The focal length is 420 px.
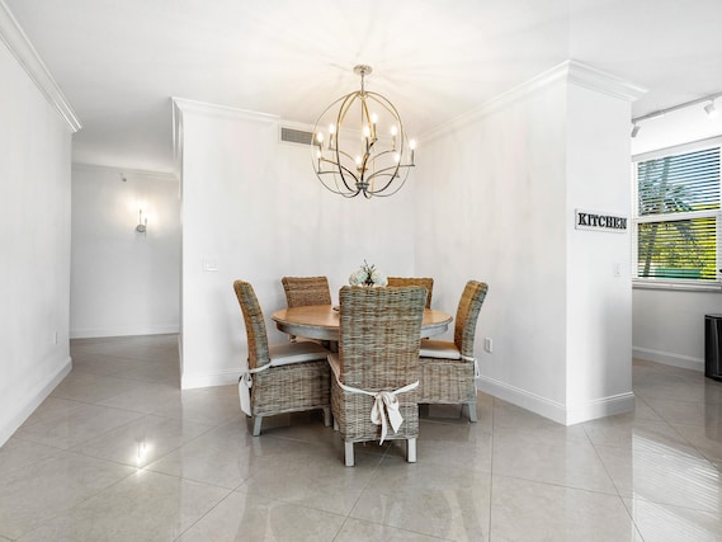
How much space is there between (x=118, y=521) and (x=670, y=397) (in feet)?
13.2

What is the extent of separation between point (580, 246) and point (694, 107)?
1.91 m

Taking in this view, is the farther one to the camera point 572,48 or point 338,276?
point 338,276

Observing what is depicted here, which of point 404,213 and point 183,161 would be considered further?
point 404,213

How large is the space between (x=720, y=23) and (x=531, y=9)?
3.80ft

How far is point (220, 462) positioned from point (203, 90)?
2.82m

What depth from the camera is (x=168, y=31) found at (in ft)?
8.55

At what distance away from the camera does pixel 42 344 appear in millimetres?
3501

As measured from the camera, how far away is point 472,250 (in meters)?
3.92

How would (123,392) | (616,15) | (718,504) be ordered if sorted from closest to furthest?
1. (718,504)
2. (616,15)
3. (123,392)

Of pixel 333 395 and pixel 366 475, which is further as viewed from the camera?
pixel 333 395

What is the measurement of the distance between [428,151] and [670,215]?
9.46 ft

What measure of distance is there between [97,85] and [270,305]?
2.32m

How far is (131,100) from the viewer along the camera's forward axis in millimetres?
3757

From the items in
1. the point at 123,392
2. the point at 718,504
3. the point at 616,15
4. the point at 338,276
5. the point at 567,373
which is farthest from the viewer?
the point at 338,276

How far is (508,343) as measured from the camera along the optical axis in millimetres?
3490

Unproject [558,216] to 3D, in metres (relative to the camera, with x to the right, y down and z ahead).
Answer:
(1.44, -0.40, 3.03)

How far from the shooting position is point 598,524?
1.78m

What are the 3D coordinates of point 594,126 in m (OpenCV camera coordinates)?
(1.74, -1.08, 3.09)

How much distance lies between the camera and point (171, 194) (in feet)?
22.3

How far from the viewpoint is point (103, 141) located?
5.07m

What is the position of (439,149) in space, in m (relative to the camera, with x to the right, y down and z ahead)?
(0.83, -1.28, 4.40)

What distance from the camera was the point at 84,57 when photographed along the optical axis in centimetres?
298
